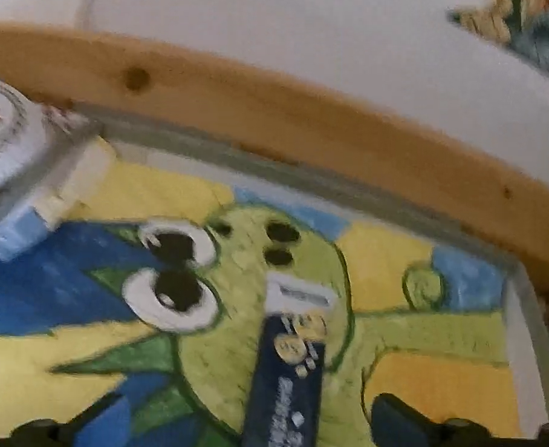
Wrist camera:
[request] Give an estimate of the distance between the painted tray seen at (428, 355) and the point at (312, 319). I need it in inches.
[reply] approximately 3.3in
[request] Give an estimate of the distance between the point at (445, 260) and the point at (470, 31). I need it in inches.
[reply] approximately 7.5in
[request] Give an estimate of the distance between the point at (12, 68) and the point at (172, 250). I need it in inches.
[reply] approximately 7.9in
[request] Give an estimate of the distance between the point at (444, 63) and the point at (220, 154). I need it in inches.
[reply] approximately 7.9in
